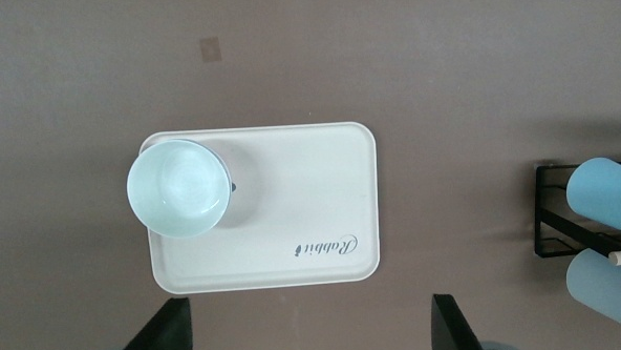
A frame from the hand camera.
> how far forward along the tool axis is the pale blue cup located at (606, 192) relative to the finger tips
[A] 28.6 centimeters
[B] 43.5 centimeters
A
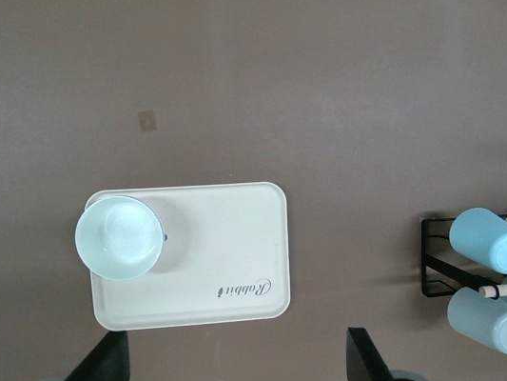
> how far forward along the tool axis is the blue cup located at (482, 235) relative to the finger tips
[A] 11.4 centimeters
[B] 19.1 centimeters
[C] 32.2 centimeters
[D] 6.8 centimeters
C
